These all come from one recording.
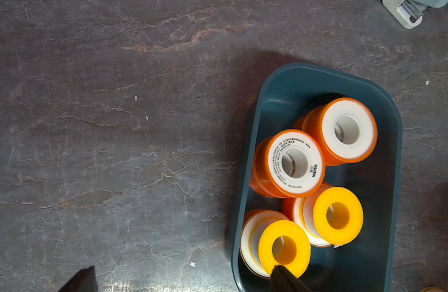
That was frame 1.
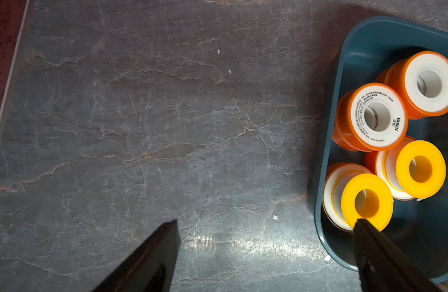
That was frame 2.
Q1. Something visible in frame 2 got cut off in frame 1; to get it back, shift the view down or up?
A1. down

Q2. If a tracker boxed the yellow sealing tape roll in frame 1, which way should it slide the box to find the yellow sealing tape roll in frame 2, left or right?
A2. right

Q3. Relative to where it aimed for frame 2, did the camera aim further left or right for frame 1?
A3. right

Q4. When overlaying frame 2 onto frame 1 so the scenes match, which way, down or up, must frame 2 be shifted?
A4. down

